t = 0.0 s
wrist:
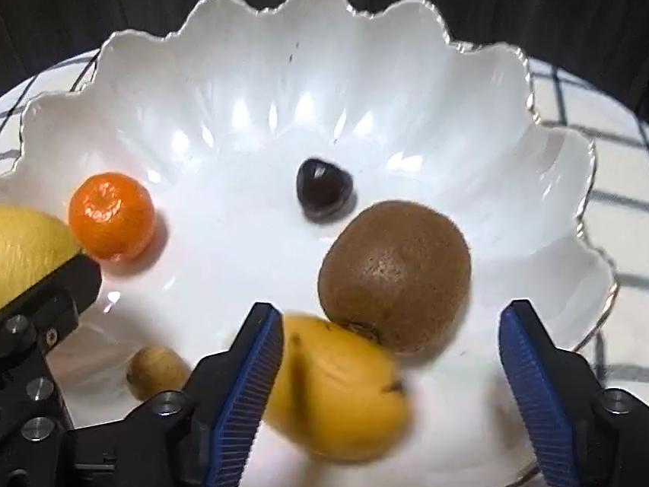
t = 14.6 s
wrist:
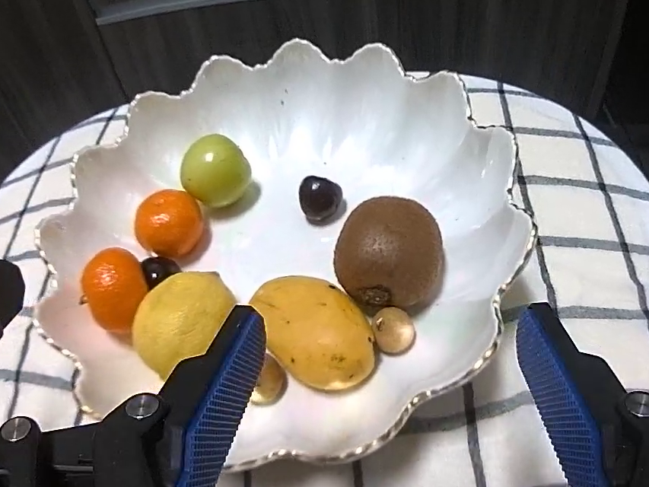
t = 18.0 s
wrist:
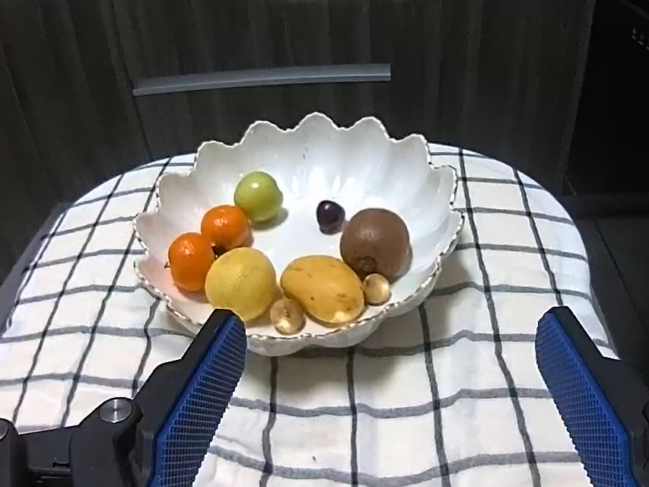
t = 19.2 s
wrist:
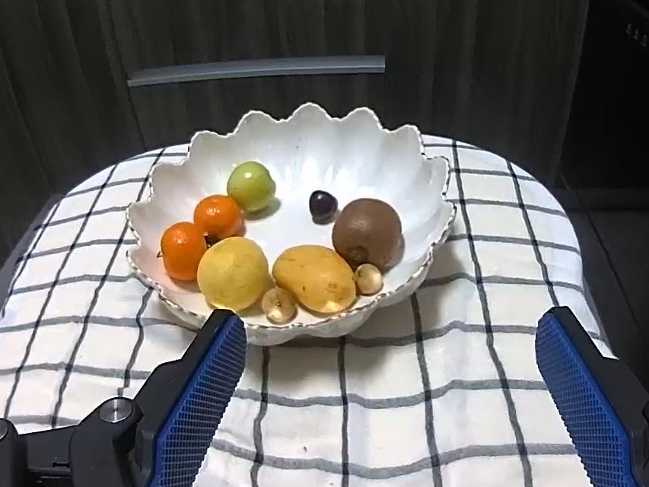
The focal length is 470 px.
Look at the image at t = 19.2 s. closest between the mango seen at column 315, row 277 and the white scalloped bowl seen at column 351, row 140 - the mango
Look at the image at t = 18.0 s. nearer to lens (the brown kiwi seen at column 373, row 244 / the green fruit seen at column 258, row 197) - the brown kiwi
